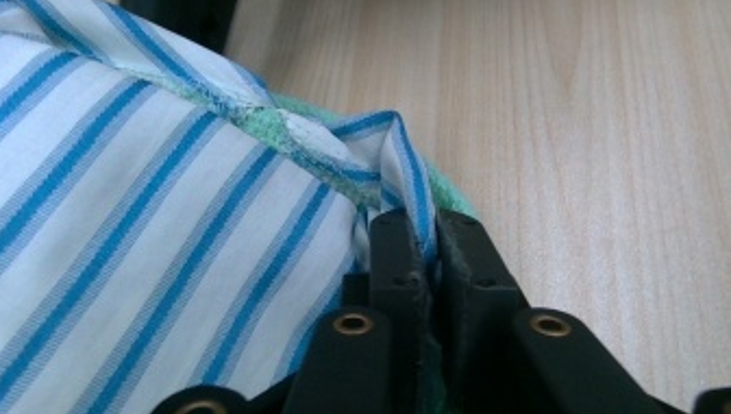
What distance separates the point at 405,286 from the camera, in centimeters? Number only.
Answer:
7.5
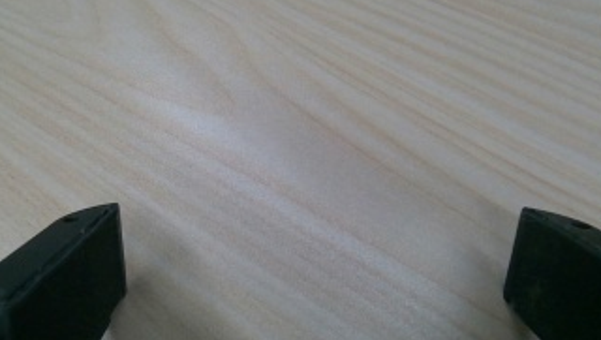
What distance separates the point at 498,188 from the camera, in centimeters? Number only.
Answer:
11.5
